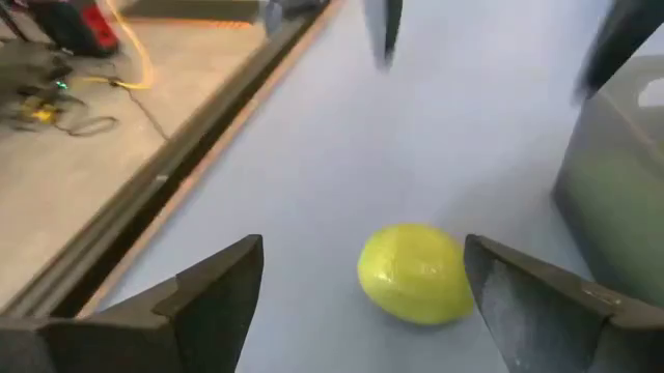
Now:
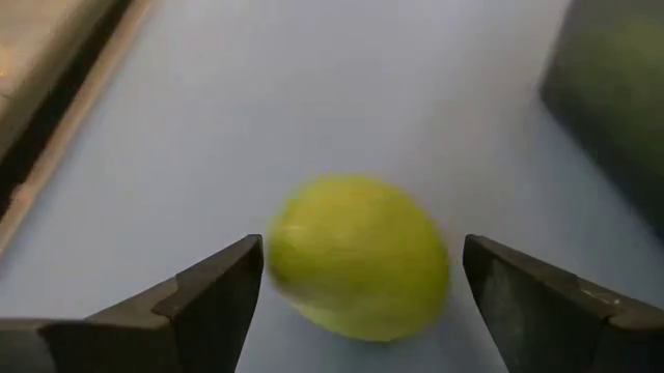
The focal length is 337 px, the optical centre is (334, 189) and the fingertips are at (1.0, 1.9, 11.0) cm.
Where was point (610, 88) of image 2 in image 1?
[596, 206]
